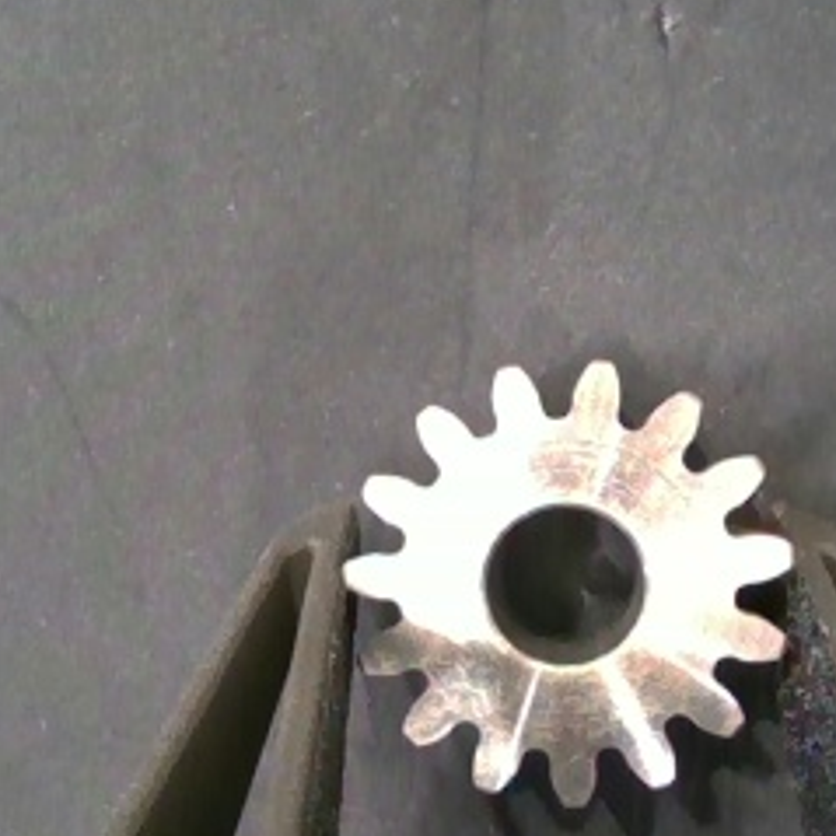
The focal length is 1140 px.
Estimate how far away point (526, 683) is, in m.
0.11
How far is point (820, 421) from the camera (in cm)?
12.8
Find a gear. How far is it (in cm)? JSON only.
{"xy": [568, 568], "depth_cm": 12.6}
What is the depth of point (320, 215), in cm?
13.1
